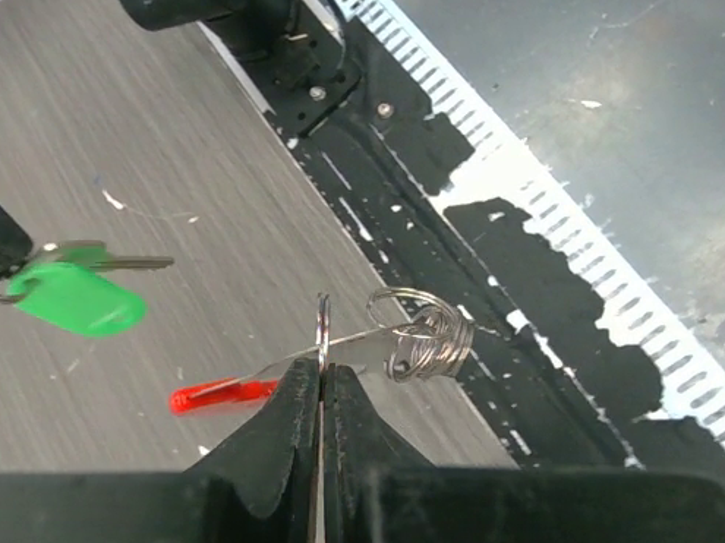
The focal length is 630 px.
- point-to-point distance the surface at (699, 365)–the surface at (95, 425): 45 centimeters.
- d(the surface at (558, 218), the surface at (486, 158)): 6 centimeters.
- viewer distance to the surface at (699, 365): 37 centimeters.
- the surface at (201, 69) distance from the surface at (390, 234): 23 centimeters.
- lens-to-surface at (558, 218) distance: 41 centimeters.
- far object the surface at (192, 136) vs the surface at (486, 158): The surface at (192, 136).
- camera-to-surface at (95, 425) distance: 52 centimeters.
